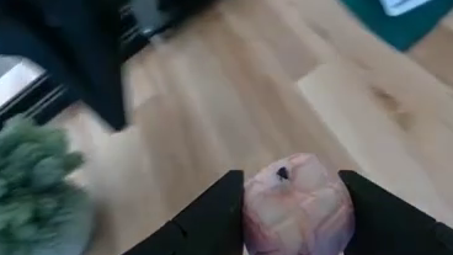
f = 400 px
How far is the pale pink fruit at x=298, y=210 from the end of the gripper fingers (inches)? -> around 0.8 in
